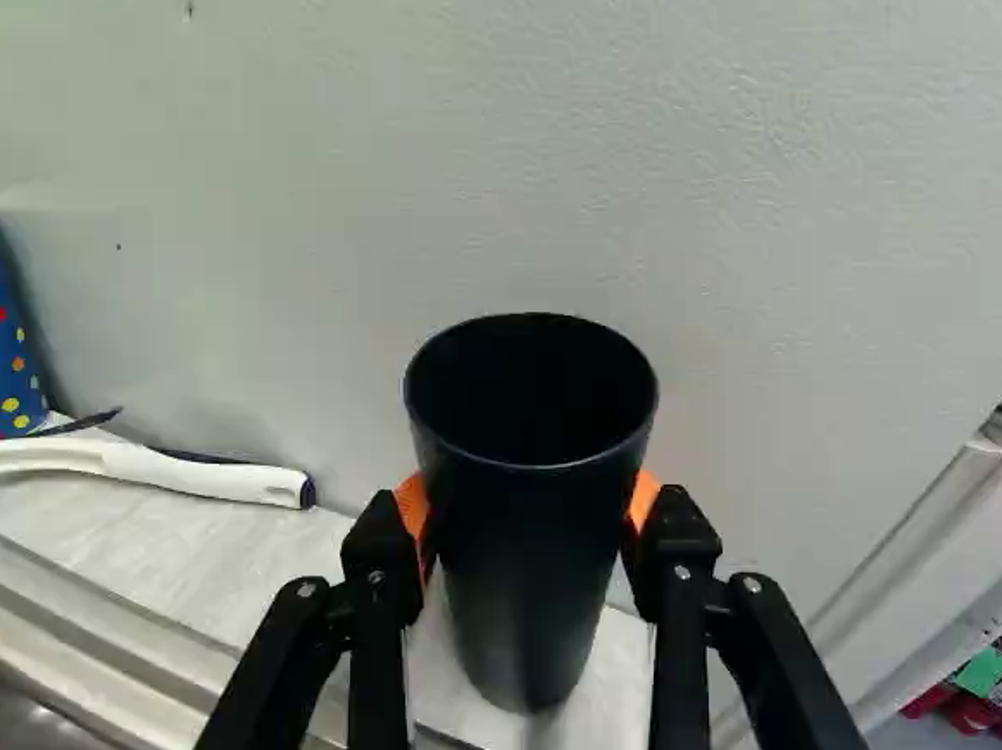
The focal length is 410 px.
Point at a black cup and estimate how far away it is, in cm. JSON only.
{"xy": [530, 406], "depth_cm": 16.3}
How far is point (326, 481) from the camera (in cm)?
27.3
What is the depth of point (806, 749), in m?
0.08
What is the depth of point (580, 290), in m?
0.17
